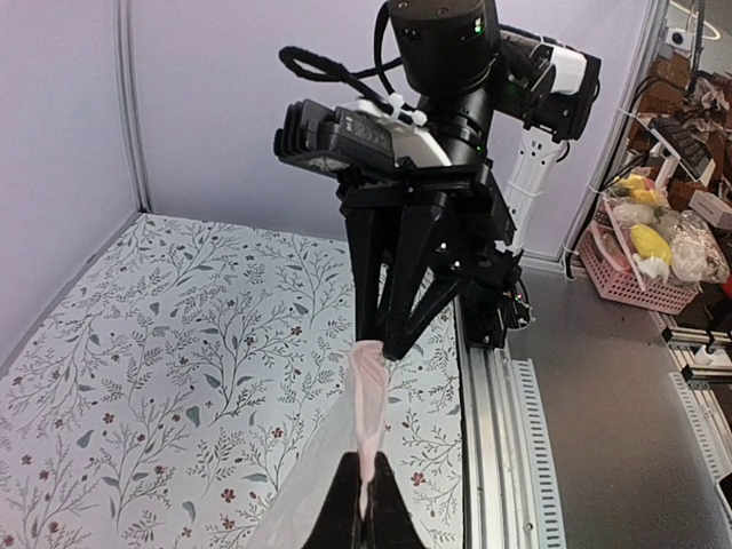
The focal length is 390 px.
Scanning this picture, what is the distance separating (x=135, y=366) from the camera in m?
0.498

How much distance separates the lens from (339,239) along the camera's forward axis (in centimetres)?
87.4

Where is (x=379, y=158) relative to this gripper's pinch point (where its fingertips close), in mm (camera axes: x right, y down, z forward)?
(7, -103, 82)

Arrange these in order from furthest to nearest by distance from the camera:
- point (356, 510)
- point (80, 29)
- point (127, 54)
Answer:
1. point (127, 54)
2. point (80, 29)
3. point (356, 510)

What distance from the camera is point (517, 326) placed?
65.8 cm

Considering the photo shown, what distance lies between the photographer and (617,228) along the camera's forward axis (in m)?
0.722

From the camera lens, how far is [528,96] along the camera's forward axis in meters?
0.248

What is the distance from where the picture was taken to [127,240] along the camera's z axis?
0.725 meters

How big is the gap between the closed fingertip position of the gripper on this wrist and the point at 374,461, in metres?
0.010

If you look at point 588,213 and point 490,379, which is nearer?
point 490,379

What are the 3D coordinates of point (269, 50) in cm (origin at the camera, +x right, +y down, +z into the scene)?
(-17.5, -41.1, 64.1)

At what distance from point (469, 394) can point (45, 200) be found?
0.782 metres

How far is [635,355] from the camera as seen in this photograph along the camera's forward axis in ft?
2.052

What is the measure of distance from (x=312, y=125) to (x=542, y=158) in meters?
0.432

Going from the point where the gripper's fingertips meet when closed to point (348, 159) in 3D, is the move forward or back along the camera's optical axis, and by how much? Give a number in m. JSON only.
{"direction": "forward", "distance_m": 0.071}

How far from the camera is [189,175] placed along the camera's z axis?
0.817 m

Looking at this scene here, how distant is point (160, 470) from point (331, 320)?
0.347 meters

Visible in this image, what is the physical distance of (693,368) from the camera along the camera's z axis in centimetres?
57.9

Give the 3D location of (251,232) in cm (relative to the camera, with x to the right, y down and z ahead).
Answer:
(-23.3, -7.7, 79.4)

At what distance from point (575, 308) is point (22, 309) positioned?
1054 mm

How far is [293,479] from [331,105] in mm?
629

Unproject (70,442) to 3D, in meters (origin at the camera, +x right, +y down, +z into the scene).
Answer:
(-0.386, 0.228, 0.381)

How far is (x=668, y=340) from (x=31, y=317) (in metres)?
1.267

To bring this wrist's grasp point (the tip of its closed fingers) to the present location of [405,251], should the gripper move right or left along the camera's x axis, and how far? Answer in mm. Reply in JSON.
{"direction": "right", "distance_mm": 22}

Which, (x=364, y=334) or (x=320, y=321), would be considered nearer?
(x=364, y=334)

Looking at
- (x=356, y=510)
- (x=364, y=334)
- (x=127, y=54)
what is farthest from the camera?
(x=127, y=54)

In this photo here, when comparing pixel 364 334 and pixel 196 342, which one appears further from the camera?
pixel 196 342
